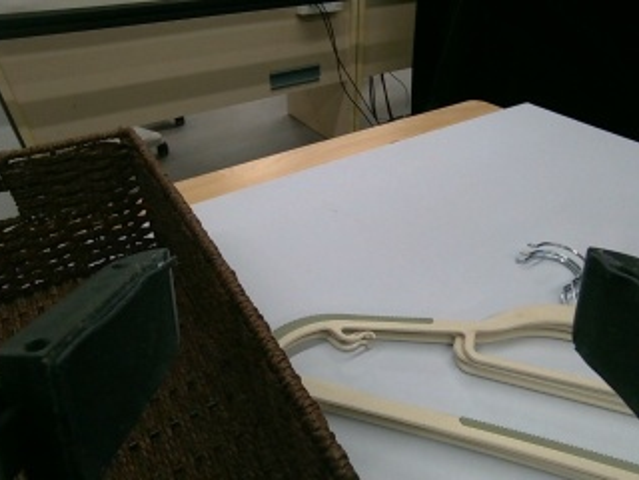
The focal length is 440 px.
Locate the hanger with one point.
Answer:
(506, 325)

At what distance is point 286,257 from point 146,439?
0.187 metres

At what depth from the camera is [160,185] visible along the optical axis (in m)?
0.272

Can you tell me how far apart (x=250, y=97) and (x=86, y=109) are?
0.537 m

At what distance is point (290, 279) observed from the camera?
14.74 inches

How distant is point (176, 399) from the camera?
0.917ft

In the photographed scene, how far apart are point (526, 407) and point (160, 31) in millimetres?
1429

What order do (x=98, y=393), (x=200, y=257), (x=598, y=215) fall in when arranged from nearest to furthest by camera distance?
(x=98, y=393) < (x=200, y=257) < (x=598, y=215)

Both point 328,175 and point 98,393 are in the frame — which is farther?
point 328,175

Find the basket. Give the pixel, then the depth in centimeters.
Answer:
[206,261], 21.5 centimeters

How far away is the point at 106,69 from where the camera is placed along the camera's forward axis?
51.27 inches

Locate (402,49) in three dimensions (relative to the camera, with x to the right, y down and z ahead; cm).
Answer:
(35.0, -80.5, 181.4)

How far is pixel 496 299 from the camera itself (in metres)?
0.349

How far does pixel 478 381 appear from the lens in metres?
0.288

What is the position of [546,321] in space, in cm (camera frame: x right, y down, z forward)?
(17.2, 6.1, 32.3)

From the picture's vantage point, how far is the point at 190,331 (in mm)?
324

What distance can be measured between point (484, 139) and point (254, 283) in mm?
400

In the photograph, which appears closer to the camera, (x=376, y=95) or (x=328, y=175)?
(x=328, y=175)

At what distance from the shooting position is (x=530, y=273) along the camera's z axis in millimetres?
373
